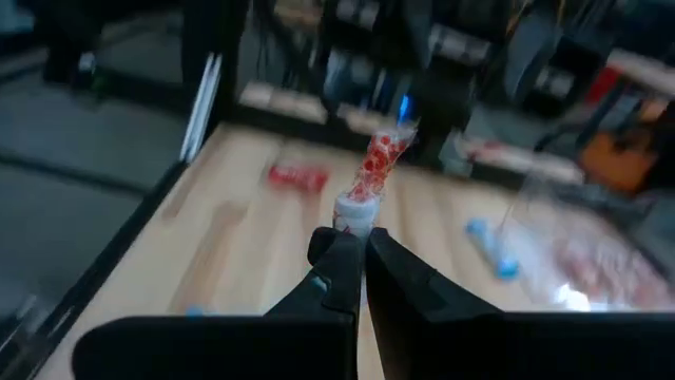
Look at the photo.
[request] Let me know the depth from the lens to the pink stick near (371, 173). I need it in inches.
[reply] 4.2
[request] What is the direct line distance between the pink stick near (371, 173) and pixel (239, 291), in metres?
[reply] 0.272
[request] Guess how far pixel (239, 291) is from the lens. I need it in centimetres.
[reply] 33.4
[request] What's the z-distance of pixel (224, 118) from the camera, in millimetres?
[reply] 568
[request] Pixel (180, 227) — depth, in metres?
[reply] 0.379
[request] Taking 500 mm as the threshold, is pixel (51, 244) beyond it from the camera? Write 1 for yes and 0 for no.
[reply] 1
